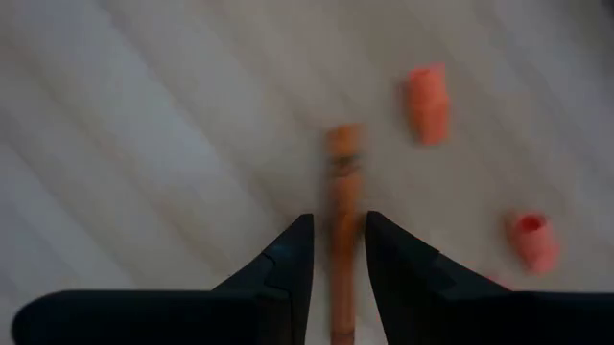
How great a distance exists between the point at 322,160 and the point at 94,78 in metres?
0.08

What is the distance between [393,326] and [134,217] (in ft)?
0.30

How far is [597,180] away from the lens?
10.5 centimetres

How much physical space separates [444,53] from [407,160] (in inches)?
1.46

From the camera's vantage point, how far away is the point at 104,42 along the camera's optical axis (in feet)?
0.33

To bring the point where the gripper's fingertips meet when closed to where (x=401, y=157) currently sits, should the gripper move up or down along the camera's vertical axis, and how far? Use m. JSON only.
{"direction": "up", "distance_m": 0.024}

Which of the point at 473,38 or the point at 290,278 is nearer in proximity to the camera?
the point at 290,278

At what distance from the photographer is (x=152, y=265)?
0.11 m

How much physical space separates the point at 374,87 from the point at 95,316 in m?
0.09

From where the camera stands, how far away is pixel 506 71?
102 millimetres

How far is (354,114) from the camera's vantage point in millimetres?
104

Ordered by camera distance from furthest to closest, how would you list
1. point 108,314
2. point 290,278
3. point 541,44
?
point 541,44 → point 290,278 → point 108,314

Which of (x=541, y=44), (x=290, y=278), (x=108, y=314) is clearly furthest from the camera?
(x=541, y=44)

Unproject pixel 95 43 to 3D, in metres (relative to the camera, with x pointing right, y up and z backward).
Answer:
(-0.071, 0.043, -0.102)

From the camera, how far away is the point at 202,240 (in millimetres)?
110

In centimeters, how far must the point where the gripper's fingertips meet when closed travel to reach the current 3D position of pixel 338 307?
2.9

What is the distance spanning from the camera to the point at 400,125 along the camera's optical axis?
0.342 feet

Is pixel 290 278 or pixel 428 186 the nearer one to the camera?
pixel 290 278

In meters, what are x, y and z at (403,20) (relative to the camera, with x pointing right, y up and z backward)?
(0.030, 0.050, -0.100)

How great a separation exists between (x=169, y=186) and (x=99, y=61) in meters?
0.05

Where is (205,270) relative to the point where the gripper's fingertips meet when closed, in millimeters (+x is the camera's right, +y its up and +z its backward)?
(-48, -16, -2)

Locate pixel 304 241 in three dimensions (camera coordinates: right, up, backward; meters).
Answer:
(-0.002, -0.018, -0.082)

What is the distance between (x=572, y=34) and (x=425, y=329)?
0.11 meters

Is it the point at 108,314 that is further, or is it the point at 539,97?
the point at 539,97

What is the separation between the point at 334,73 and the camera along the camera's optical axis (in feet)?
0.34

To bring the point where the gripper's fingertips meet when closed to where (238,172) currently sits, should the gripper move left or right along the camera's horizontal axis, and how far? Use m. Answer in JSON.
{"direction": "left", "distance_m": 0.035}

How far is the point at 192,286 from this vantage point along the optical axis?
112 mm
